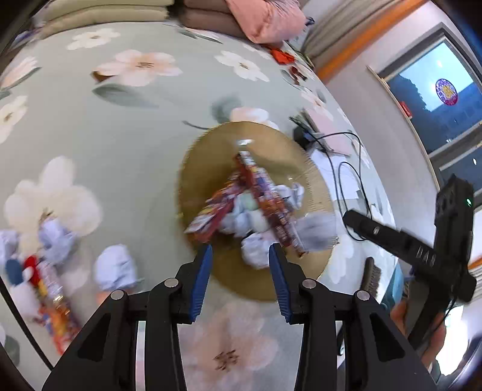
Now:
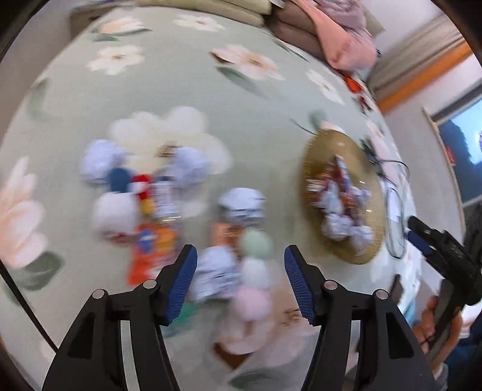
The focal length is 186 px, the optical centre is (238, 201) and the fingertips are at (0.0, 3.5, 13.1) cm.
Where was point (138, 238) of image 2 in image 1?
[44, 321]
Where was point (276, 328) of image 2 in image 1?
[212, 374]
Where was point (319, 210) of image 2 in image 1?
[231, 237]
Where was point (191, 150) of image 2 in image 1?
[49, 224]
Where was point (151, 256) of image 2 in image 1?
[56, 338]
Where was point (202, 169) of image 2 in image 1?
[63, 241]
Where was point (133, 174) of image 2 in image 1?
[23, 260]
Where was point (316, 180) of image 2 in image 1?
[210, 202]
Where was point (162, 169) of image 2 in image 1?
[39, 247]
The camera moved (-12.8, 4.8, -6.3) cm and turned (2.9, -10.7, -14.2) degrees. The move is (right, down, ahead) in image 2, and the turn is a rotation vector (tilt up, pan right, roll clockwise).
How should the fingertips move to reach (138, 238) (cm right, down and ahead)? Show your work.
In image 1: (44, 321)
Lens distortion: too large to triangulate
Estimated depth ≈ 18.4 cm
Right of the camera ≈ -11.2 cm
Down from the camera ≈ 4.1 cm
Offset = (right, down, depth) - fingertips = (-11.2, 4.1, 18.4) - (0.0, 3.5, 13.1) = (-11.2, 0.6, 5.3) cm
Between the fingers? no
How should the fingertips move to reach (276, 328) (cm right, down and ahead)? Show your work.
In image 1: (212, 374)
Lens distortion: too large to triangulate
Estimated depth ≈ 24.0 cm
Right of the camera ≈ 6.0 cm
Down from the camera ≈ 20.2 cm
Offset = (right, down, depth) - fingertips = (6.0, 20.2, 24.0) - (0.0, 3.5, 13.1) = (6.0, 16.7, 10.9) cm
Between the fingers? no
